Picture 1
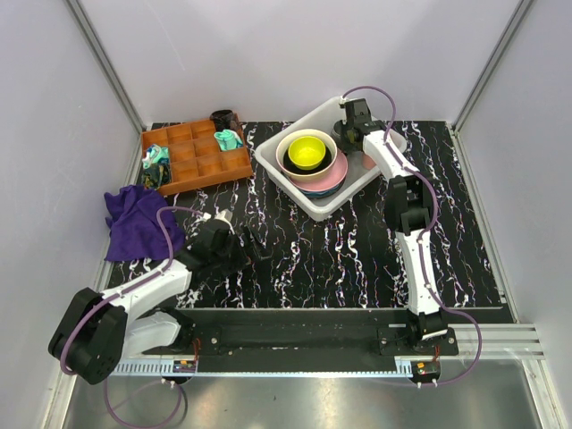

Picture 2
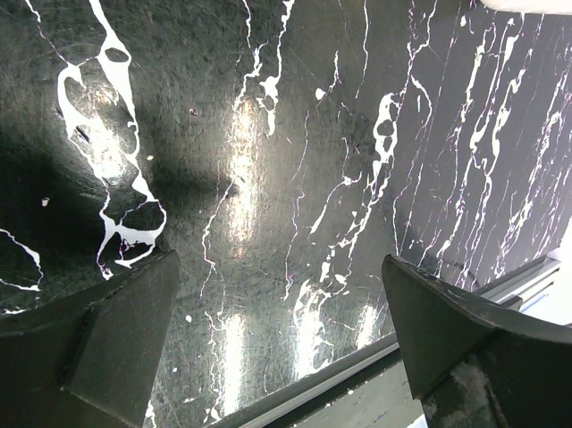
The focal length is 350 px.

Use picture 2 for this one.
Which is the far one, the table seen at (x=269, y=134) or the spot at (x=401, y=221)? spot at (x=401, y=221)
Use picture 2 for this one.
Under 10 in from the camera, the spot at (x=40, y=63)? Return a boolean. True
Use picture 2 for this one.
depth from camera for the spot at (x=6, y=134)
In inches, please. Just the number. 4.3
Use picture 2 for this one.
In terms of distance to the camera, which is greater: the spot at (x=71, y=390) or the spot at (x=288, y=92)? spot at (x=288, y=92)
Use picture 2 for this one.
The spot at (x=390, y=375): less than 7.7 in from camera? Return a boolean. False
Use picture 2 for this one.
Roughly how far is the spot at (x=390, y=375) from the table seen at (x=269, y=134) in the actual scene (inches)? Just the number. 11.2
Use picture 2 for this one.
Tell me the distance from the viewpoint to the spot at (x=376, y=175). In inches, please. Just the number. 9.1
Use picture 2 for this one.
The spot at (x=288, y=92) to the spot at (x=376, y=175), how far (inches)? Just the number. 3.6
